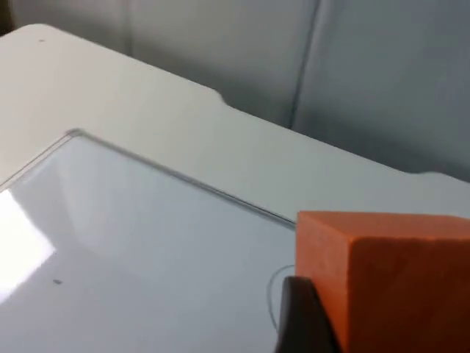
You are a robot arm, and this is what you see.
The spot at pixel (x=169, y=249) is 0 cm above the tabletop.
